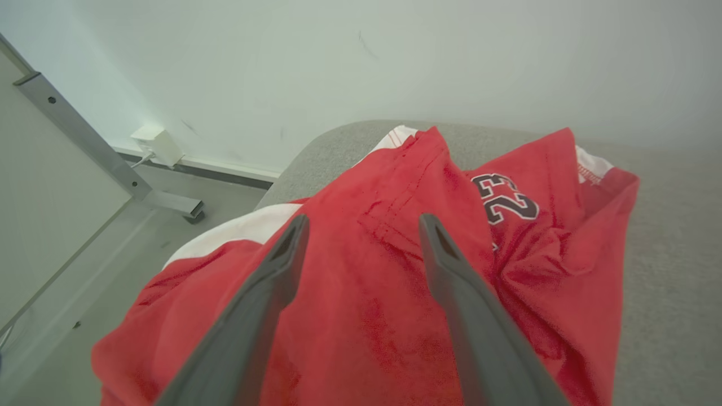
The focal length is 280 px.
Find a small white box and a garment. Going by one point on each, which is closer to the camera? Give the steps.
Small white box: pixel (151, 137), depth ≈ 65.4 cm
Garment: pixel (532, 212), depth ≈ 15.1 cm
Depths: 15.1 < 65.4
Closer to the camera: garment
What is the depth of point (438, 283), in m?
0.09
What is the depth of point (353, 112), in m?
0.44
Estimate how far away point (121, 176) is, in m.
0.61
